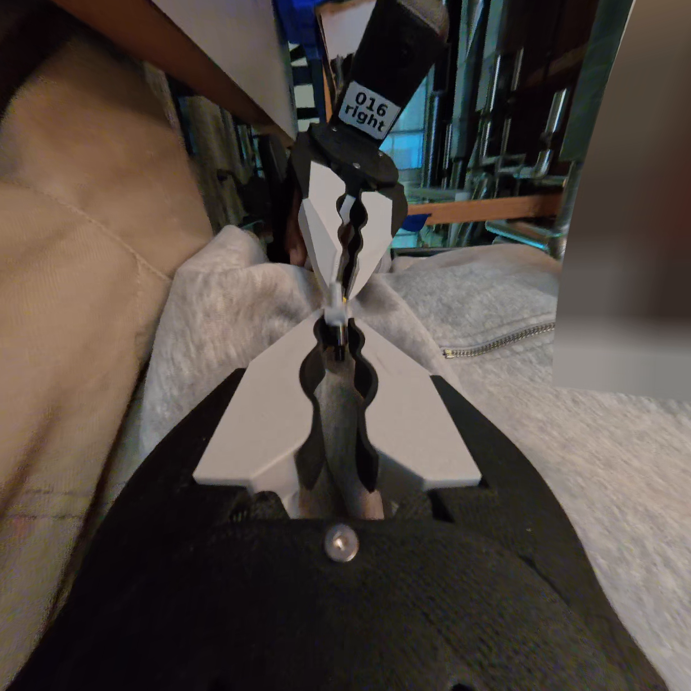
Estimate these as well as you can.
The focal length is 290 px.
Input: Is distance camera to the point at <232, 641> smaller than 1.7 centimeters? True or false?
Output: False.
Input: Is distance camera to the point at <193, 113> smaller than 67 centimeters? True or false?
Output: False.
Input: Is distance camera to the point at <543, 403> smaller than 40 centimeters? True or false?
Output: True.
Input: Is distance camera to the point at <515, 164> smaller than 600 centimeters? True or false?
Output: True.
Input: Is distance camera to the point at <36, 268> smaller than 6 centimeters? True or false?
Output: False.
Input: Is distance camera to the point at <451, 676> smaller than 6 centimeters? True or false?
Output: True.
